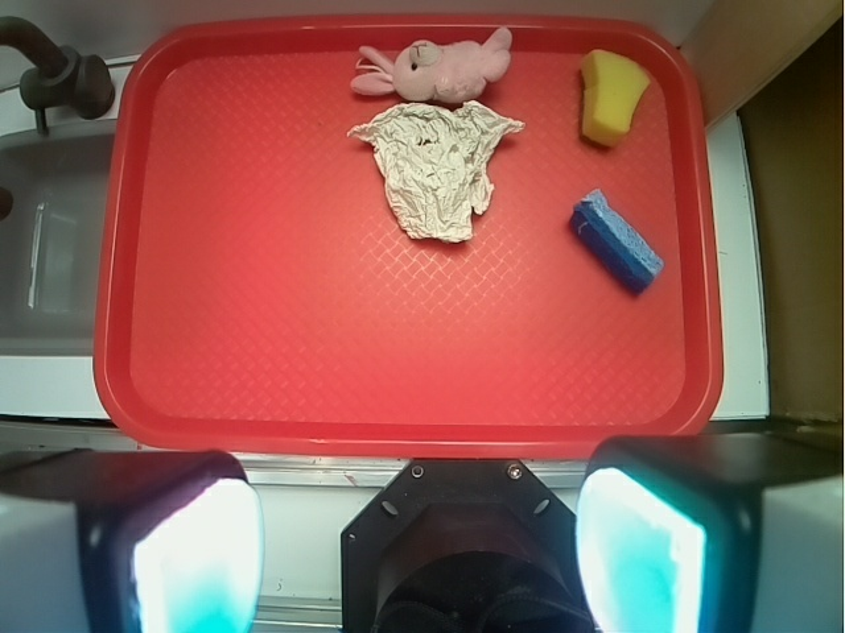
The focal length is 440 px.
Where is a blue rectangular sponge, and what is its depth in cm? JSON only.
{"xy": [617, 240], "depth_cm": 27.5}
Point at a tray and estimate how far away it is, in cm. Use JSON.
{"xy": [266, 343], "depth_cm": 29.5}
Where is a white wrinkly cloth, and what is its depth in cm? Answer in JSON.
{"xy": [436, 161], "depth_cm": 29.1}
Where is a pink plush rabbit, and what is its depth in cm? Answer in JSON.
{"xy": [432, 63], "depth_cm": 29.2}
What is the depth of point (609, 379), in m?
0.288
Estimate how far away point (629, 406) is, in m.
0.286
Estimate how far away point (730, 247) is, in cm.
29.6
